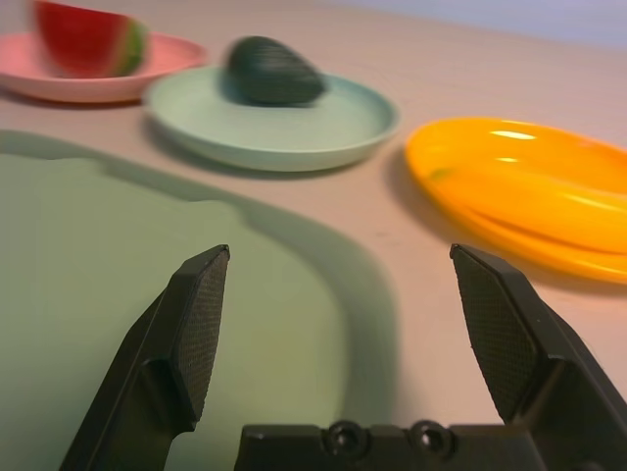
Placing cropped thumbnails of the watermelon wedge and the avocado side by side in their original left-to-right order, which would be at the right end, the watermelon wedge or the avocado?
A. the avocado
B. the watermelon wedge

A

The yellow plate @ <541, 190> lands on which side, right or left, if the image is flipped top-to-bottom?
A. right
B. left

A

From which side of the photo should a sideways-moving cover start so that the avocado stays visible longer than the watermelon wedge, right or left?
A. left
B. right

A

